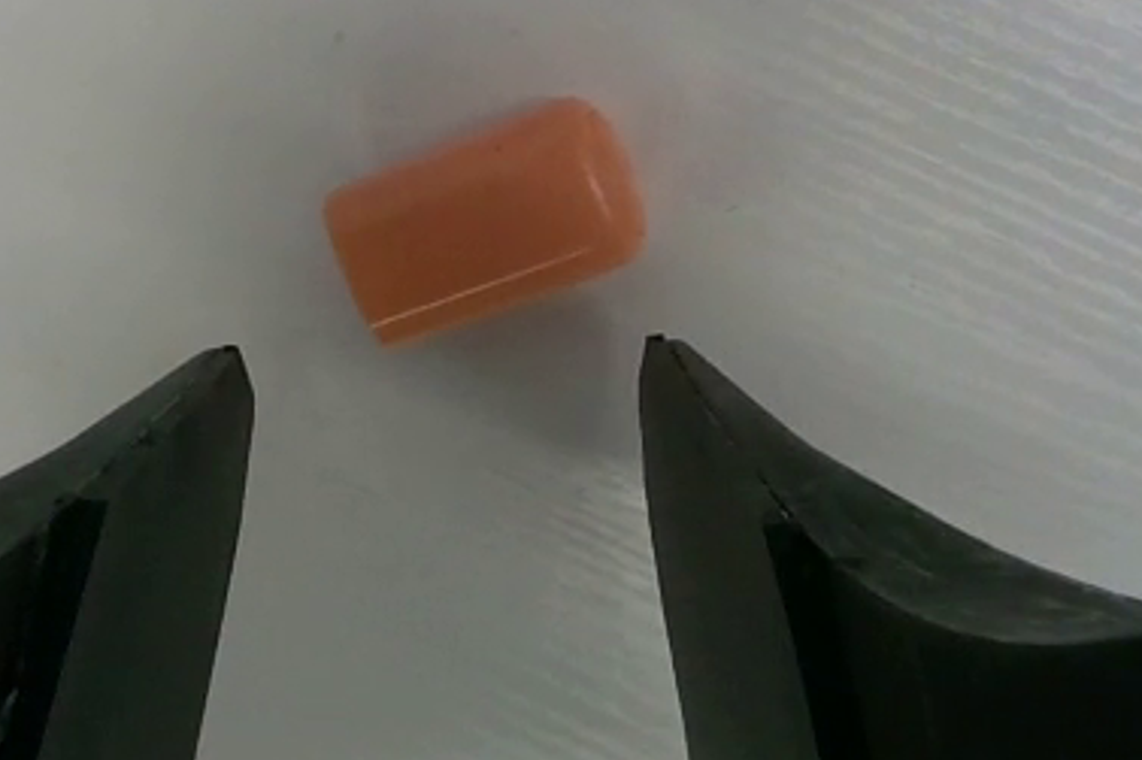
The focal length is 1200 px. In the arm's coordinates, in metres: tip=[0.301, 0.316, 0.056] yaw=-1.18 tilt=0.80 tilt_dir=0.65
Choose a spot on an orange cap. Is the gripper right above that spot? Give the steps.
Orange cap: pixel (516, 210)
Spot straight below the gripper: (496, 329)
Gap right in the image ≈ 0.007 m
Gap up in the image ≈ 0.019 m
Image right, in the arm's axes = (cos(yaw), sin(yaw)) = (cos(-1.18), sin(-1.18)) = (0.381, -0.925)
Image up, in the arm's axes = (-sin(yaw), cos(yaw)) = (0.925, 0.381)
Move = gap right × image right + gap up × image up = 0.007 × (0.381, -0.925) + 0.019 × (0.925, 0.381) = (0.020, 0.001) m
Goal = tip + move = (0.301, 0.316) + (0.020, 0.001) = (0.321, 0.317) m
Distance to move = √(0.020² + 0.001²) = 0.02002 m
Lined up (within 0.02 m)? 0.02002 ≥ 0.02, so no
